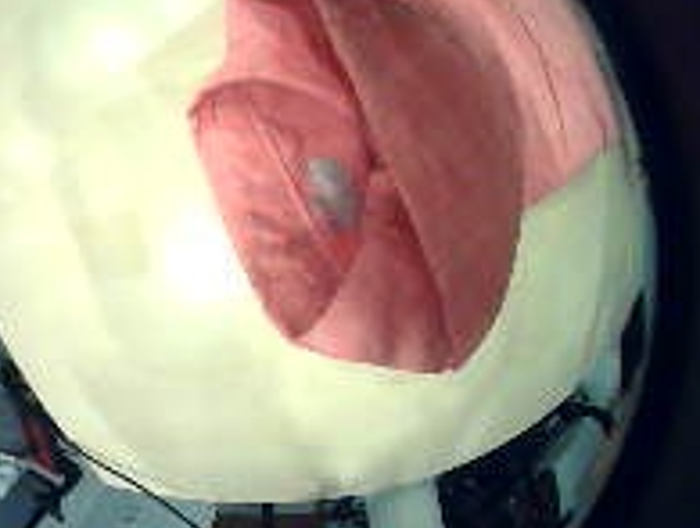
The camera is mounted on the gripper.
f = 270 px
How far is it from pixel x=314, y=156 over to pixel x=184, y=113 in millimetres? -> 77 mm
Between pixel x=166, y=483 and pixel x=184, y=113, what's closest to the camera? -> pixel x=184, y=113
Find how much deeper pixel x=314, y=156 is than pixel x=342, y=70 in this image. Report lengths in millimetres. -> 20 mm
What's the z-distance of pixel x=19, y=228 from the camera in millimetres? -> 94 mm
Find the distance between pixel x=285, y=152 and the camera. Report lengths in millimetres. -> 128 mm
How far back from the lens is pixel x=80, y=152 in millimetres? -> 102 mm
